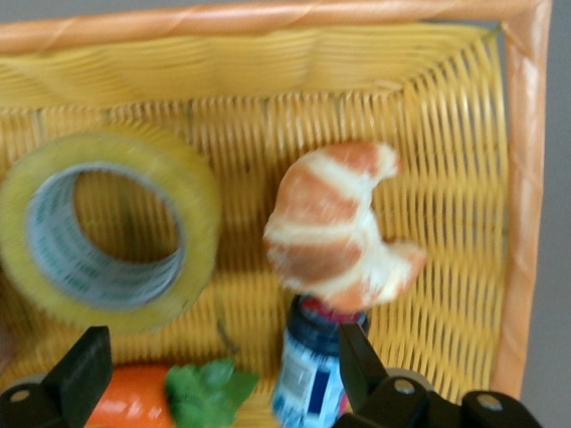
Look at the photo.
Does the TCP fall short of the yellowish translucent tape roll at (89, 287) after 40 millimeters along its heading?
yes

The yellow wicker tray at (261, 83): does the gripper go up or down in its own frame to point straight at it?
up

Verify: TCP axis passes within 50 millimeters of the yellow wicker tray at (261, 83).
no

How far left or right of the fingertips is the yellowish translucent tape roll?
80 millimeters to the left

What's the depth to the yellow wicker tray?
198 millimeters

